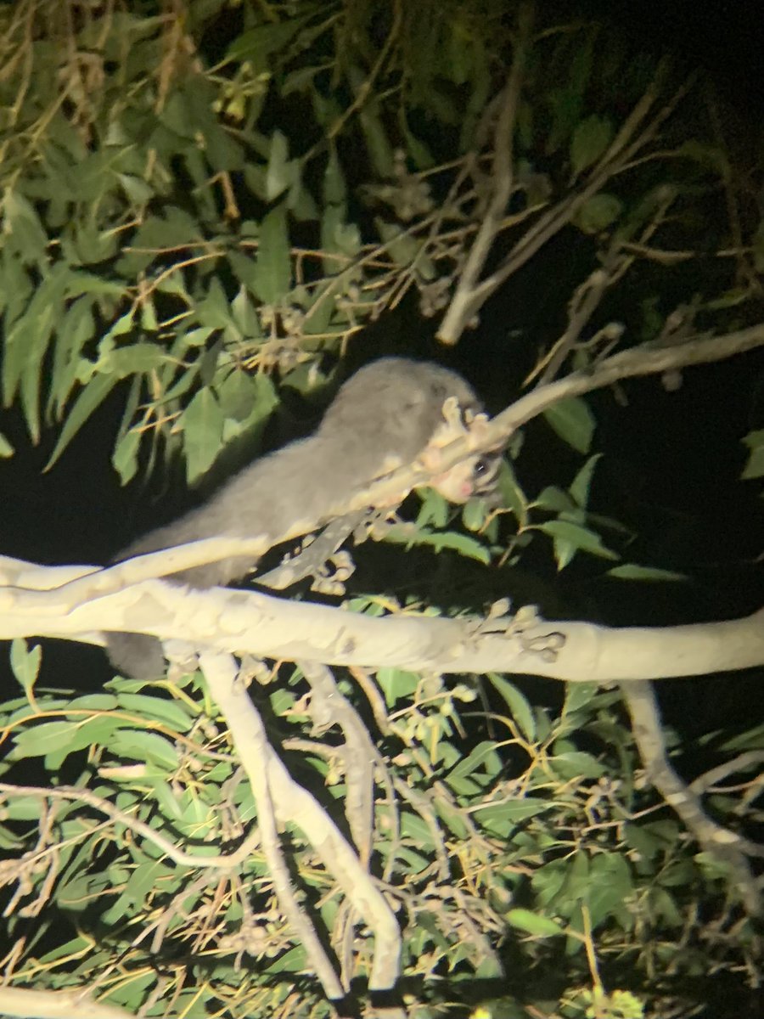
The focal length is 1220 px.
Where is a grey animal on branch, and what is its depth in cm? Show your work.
Position in the image: (322, 477)
Opposite edges: (108, 633), (465, 382)
Apparent size = sqrt((465 - 108)**2 + (633 - 382)**2) = 436 px
True size ~ 31.8 cm
Depth = focal length * true size / apparent size = 1220 * 31.8 / 436 = 89.0 cm
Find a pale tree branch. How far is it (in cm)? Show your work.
Position in the image: (266, 807)
Opposite edges: (220, 654), (330, 999)
Apparent size = sqrt((330 - 220)**2 + (999 - 654)**2) = 362 px
True size ~ 23.7 cm
Depth = focal length * true size / apparent size = 1220 * 23.7 / 362 = 79.9 cm
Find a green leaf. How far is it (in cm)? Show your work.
Position in the image: (273, 258)
Opposite edges: (270, 304), (276, 205)
Apparent size = sqrt((276 - 270)**2 + (304 - 205)**2) = 99 px
True size ~ 6.7 cm
Depth = focal length * true size / apparent size = 1220 * 6.7 / 99 = 82.6 cm
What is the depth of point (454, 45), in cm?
90.3
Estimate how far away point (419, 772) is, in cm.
94.9
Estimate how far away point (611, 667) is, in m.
0.816
